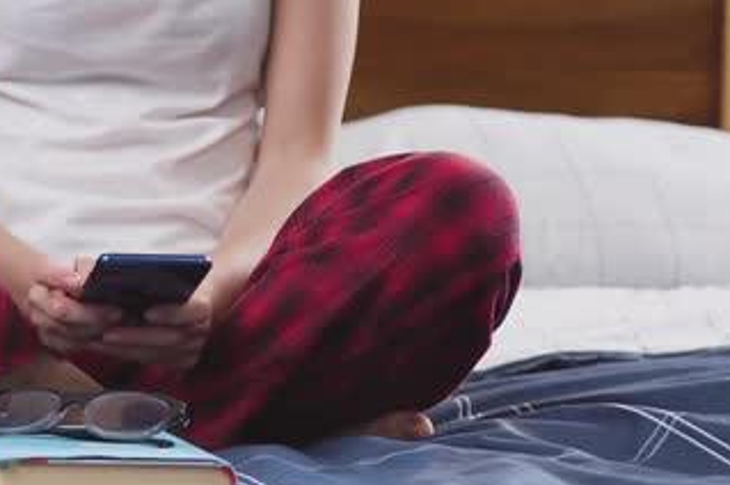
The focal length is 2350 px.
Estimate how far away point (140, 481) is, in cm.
150.6
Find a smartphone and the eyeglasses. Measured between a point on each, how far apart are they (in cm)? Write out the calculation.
Smartphone: at (145, 280), depth ≈ 164.4 cm
Eyeglasses: at (94, 412), depth ≈ 159.5 cm
Offset in the image plane ≈ 9.7 cm
Depth offset = 164.4 − 159.5 = 4.9 cm
Distance = √(offset in the image plane² + depth offset²) = √(9.7² + 4.9²) = 10.9 cm
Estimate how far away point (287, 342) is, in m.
1.739
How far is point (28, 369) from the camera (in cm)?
173.3
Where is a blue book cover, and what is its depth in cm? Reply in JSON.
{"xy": [88, 465], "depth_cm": 150.0}
